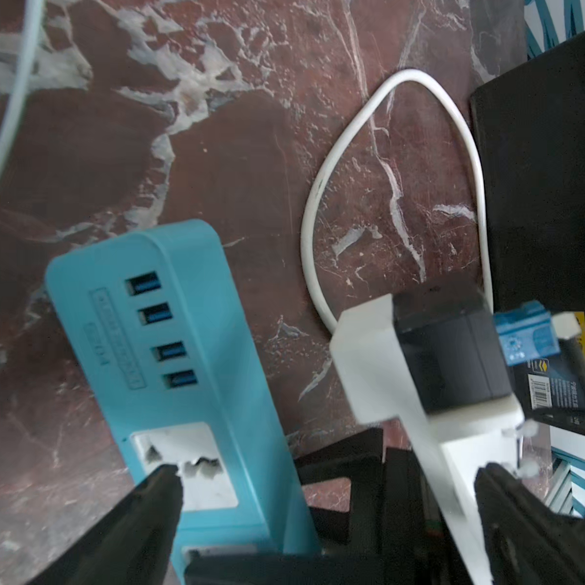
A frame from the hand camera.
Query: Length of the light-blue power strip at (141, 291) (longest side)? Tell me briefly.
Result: 10.9 cm, roughly.
